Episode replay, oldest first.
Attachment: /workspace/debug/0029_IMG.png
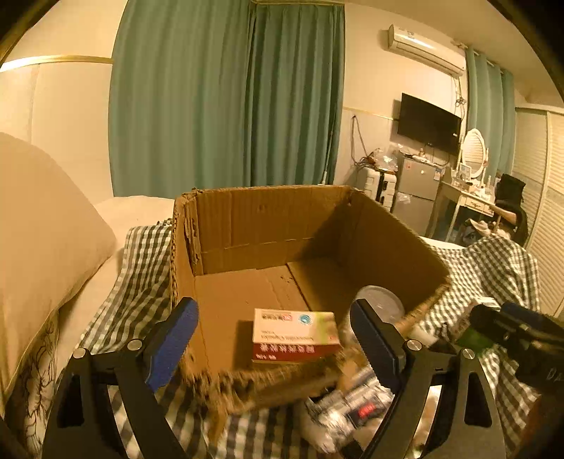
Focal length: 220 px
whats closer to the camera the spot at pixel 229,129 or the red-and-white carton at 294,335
red-and-white carton at 294,335

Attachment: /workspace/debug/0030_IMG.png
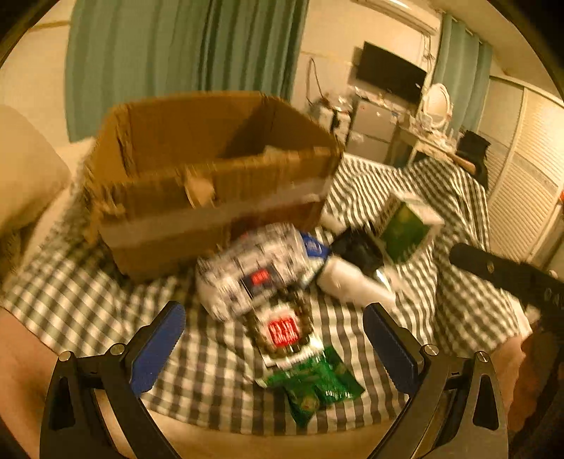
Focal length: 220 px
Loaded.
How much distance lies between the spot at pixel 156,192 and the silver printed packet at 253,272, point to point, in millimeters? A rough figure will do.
118

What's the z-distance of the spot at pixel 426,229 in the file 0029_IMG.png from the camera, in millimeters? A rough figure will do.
1637

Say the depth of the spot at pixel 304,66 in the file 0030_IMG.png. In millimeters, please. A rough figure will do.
1526

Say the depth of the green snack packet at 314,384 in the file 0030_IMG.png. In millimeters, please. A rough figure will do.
146

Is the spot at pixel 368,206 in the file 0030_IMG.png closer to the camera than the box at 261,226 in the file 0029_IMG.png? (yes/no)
No.

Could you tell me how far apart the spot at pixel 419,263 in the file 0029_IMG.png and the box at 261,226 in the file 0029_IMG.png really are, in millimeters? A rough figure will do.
223

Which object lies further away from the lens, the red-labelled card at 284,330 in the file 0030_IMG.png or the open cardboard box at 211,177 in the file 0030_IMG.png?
red-labelled card

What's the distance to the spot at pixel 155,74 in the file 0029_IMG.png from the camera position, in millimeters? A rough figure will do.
690

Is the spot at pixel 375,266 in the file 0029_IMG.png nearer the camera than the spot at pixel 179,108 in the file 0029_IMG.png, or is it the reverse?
spot at pixel 375,266 in the file 0029_IMG.png

